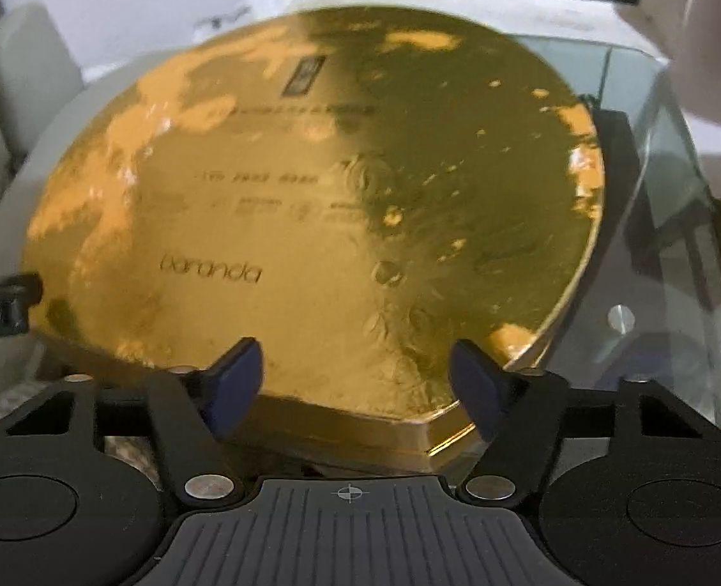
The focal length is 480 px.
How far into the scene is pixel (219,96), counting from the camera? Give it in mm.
Approximately 292 mm.
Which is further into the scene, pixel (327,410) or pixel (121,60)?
Pixel (121,60), it's more distant.
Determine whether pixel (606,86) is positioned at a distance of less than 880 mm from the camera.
Yes
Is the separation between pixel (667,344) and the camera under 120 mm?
No
